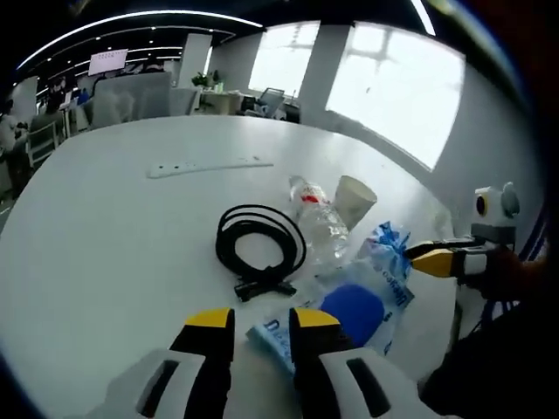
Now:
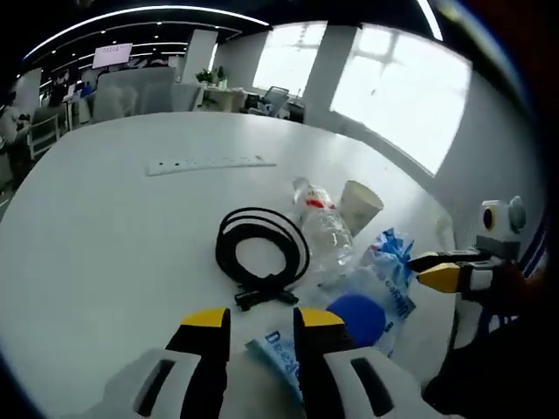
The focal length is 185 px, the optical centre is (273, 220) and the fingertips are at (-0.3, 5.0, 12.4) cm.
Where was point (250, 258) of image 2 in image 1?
[249, 252]
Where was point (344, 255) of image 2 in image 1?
[340, 247]
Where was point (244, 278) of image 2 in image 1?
[243, 270]
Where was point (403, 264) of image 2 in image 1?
[399, 254]
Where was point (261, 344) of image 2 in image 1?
[261, 332]
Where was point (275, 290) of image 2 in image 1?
[273, 282]
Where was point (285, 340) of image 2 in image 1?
[284, 328]
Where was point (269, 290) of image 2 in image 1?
[267, 282]
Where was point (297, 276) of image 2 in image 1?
[294, 267]
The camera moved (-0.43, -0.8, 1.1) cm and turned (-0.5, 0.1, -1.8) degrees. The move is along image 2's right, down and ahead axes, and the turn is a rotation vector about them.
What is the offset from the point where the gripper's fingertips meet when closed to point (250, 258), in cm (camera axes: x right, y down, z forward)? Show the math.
In image 1: (249, 252)
Lens distortion: small
Corrected for the turn = (249, 252) rotated by (0.5, -0.1, 1.8) degrees = (248, 250)
Shift in y = 250 − 258 = -8 px, too small to triangulate
Depth ≈ 21.8 cm
Right of the camera = (x − centre x) × depth / focal length = (250 − 273) × 21.8 / 185 = -2.7 cm
Down from the camera = (y − centre y) × depth / focal length = (258 − 220) × 21.8 / 185 = 4.5 cm
Offset = (right, down, depth) − fingertips = (-2.7, 4.5, 21.8) − (-0.3, 5.0, 12.4) = (-2.4, -0.5, 9.4) cm
Between the fingers? no
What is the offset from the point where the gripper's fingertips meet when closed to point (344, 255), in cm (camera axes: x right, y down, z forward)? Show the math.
In image 1: (340, 247)
Lens distortion: small
Corrected for the turn = (340, 247) rotated by (0.5, -0.1, 1.8) degrees = (339, 247)
Shift in y = 247 − 255 = -8 px, too small to triangulate
Depth ≈ 22.1 cm
Right of the camera ≈ 9.0 cm
Down from the camera ≈ 4.5 cm
Offset = (right, down, depth) − fingertips = (9.0, 4.5, 22.1) − (-0.3, 5.0, 12.4) = (9.3, -0.5, 9.7) cm
Between the fingers? no
